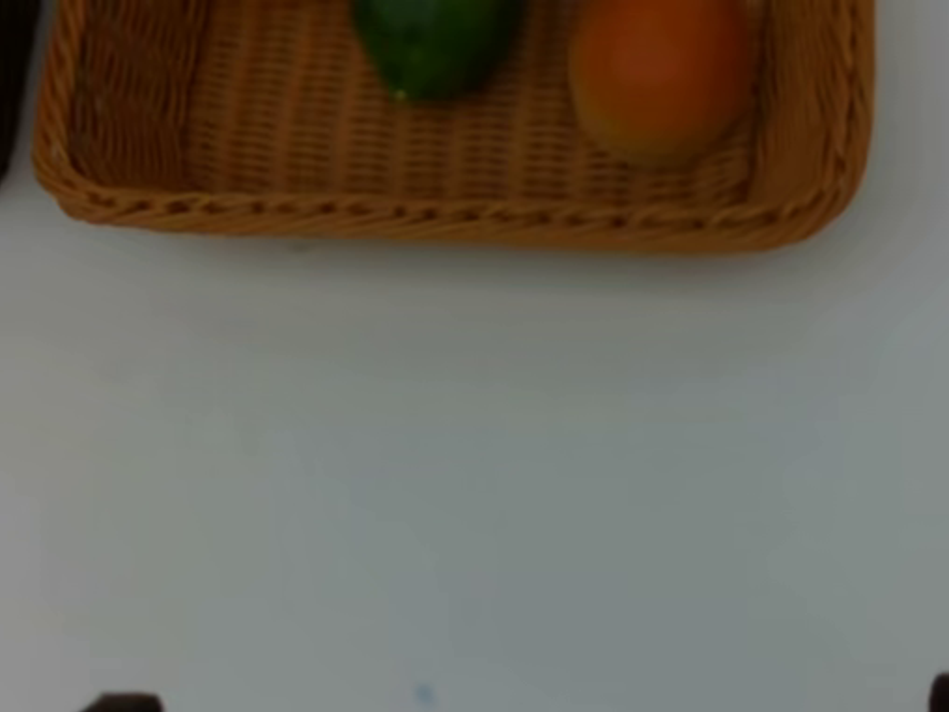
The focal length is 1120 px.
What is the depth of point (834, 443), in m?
0.414
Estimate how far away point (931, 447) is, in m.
0.409
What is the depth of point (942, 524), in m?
0.402
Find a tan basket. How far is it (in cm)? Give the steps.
Position in the image: (436, 215)
Edges: (34, 127), (871, 127)
Size in pixels = 871 - 34 = 837 px
Real size ≈ 29.3 cm
Depth = focal length × real size / size in pixels = 1120 × 29.3 / 837 = 39.2 cm
